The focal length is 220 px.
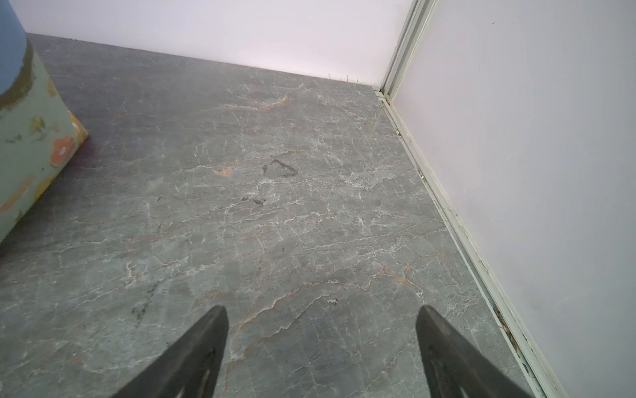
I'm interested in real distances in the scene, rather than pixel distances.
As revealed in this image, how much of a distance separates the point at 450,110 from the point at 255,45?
408 mm

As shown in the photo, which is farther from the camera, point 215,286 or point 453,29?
point 453,29

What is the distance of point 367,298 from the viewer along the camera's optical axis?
0.239 m

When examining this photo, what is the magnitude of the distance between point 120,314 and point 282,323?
133 millimetres

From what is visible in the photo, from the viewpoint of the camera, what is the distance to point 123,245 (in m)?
0.214

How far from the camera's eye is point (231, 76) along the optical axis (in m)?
0.457

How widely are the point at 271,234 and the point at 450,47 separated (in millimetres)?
440

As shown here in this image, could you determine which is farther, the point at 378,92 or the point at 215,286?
the point at 378,92

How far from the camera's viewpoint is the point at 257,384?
0.176 meters

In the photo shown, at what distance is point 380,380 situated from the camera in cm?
19.7

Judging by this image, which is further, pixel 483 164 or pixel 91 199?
pixel 483 164

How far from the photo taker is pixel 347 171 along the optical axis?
0.354 meters

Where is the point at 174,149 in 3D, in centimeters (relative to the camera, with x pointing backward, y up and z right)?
(-30.2, 5.6, -19.7)

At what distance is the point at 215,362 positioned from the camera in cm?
8.8

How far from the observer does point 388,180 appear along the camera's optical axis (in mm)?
364

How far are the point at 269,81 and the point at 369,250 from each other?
391mm

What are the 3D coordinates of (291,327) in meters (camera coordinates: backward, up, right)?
(-0.206, -0.115, -0.026)
